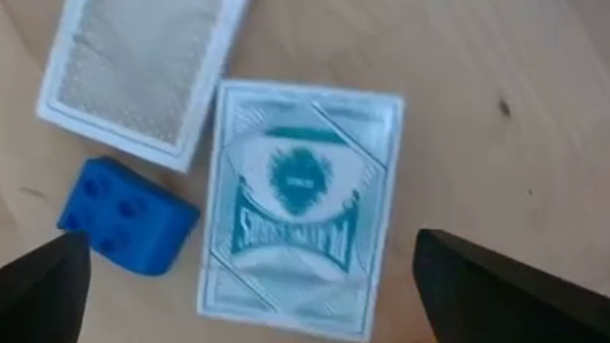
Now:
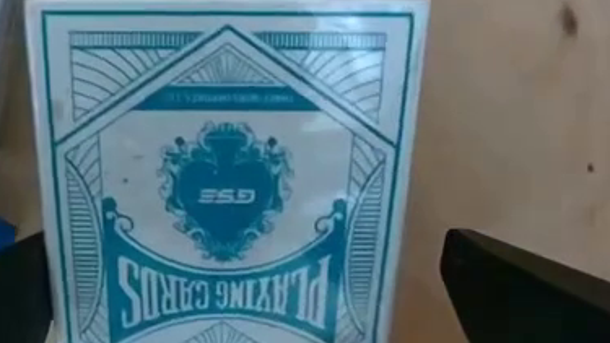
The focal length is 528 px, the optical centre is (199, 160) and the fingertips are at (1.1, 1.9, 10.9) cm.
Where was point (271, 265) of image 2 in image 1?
[318, 221]
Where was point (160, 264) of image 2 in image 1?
[261, 213]
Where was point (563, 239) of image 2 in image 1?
[515, 235]
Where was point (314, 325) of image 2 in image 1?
[338, 259]
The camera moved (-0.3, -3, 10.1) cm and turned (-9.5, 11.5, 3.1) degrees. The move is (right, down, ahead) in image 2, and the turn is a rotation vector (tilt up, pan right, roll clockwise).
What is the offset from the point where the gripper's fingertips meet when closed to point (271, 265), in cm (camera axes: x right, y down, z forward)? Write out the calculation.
Match in image 1: (318, 221)
Lens distortion: small
With the camera's turn undone = (318, 221) rotated by (9.5, -11.5, -3.1) degrees = (210, 129)
Shift in y = 129 − 265 = -136 px
Pixels from centre = 129 − 160 = -31 px
Depth = (focal length × move down − pixels from centre × move ahead) ÷ shift = (528 × (-3) − (-31) × 10.1) ÷ (-136) = (-1584 − (-313.1)) ÷ (-136) = -1270.9 ÷ (-136) = 9.3 cm
Right of the camera = (x − centre x) × depth ÷ focal length = (271 − 199) × 9.3 ÷ 528 = 1.3 cm
Down from the camera = (y − centre y) × depth ÷ focal length = (265 − 160) × 9.3 ÷ 528 = 1.8 cm
Offset = (right, down, depth) − fingertips = (1.3, 1.8, 9.3) − (1.1, 1.9, 10.9) = (0.2, -0.1, -1.6) cm
If I closed now, would that point be between the fingertips? yes
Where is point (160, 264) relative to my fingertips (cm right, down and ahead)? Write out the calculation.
Match in image 1: (261, 213)
Lens distortion: small
With the camera's turn undone = (261, 213) rotated by (9.5, -11.5, -3.1) degrees = (155, 124)
Shift in y = 124 − 264 = -140 px
Pixels from centre = 124 − 160 = -36 px
Depth = (focal length × move down − pixels from centre × move ahead) ÷ shift = (528 × (-3) − (-36) × 10.1) ÷ (-140) = (-1584 − (-363.6)) ÷ (-140) = -1220.4 ÷ (-140) = 8.7 cm
Right of the camera = (x − centre x) × depth ÷ focal length = (160 − 199) × 8.7 ÷ 528 = -0.6 cm
Down from the camera = (y − centre y) × depth ÷ focal length = (264 − 160) × 8.7 ÷ 528 = 1.7 cm
Offset = (right, down, depth) − fingertips = (-0.6, 1.7, 8.7) − (1.1, 1.9, 10.9) = (-1.7, -0.2, -2.2) cm
If I closed now, would that point be between the fingertips? yes
